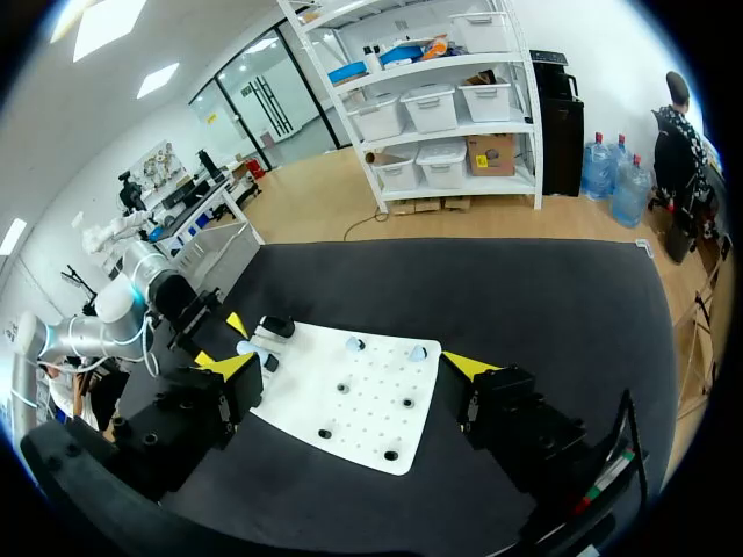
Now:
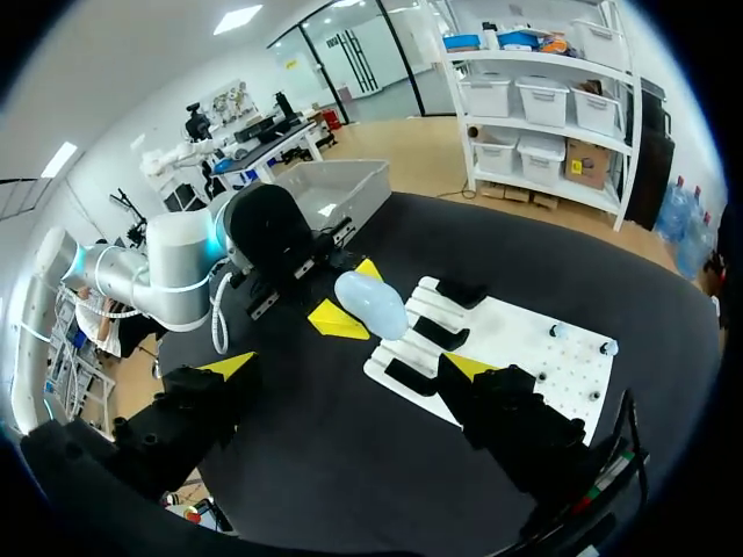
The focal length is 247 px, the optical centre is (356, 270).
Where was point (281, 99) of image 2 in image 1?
[204, 156]
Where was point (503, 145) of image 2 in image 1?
[402, 162]
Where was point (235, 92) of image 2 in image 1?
[162, 154]
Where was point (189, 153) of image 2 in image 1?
[122, 228]
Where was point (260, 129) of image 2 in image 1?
[183, 193]
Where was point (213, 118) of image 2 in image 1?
[144, 184]
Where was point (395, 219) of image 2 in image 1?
[257, 271]
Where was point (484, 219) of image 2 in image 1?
[321, 254]
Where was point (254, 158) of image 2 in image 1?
[179, 224]
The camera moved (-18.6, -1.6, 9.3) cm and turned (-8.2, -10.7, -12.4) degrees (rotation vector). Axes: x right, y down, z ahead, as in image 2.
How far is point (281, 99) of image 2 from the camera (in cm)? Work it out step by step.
In image 1: (204, 156)
Lens distortion: too large to triangulate
Depth ≈ 273.5 cm
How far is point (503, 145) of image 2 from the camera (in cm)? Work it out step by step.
In image 1: (402, 162)
Lens distortion: too large to triangulate
Depth ≈ 117.7 cm
